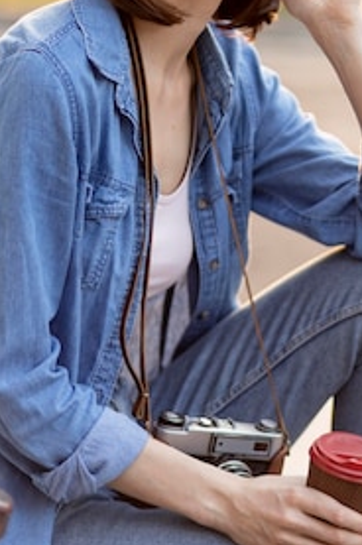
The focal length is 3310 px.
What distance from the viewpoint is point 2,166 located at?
4.20 metres

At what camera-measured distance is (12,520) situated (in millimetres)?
4289

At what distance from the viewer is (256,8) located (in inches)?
194

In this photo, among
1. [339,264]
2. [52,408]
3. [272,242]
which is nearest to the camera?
[52,408]

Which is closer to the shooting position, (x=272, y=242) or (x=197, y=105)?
(x=197, y=105)

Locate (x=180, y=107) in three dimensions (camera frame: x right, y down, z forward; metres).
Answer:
(0.00, -0.24, 4.80)

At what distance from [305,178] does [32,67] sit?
1.05 metres

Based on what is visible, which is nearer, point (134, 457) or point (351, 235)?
point (134, 457)

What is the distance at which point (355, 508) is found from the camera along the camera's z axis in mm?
4249

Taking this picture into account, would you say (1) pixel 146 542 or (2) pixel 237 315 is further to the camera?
(2) pixel 237 315

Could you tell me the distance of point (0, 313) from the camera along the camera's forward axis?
4.18 m

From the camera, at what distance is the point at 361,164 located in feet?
16.9

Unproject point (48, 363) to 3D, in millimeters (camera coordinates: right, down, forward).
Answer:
(-169, 115, 4215)

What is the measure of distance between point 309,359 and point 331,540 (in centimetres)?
83

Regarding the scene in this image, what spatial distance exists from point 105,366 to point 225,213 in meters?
0.43

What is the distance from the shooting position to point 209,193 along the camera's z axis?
192 inches

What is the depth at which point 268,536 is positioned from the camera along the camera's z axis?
4247 millimetres

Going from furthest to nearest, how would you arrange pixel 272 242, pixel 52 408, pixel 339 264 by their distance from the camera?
pixel 272 242 → pixel 339 264 → pixel 52 408

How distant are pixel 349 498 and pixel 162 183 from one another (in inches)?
28.2

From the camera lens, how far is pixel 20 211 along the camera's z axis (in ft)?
13.7

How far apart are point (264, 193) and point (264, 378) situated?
400 mm

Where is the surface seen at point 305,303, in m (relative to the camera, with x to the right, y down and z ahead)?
(0.19, 0.05, 5.01)

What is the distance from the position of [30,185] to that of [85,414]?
0.30 m
